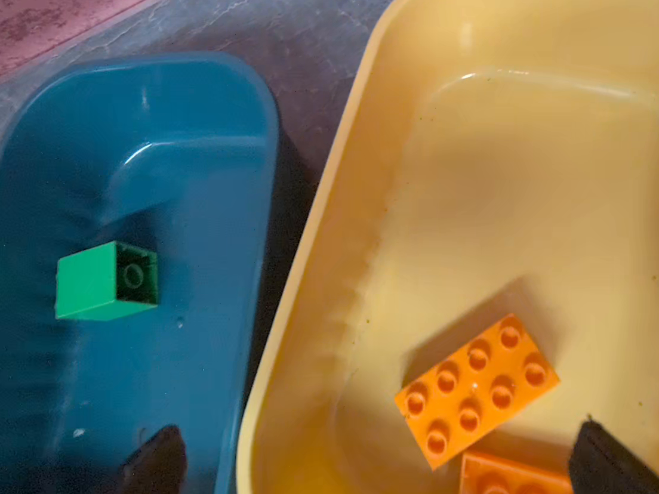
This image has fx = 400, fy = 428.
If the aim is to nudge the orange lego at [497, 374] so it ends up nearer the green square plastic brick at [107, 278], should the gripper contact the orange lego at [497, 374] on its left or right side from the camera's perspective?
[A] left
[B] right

B

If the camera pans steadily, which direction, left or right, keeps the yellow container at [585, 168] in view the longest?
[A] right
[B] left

A

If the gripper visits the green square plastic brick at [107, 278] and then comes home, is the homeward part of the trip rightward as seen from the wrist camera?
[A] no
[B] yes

B

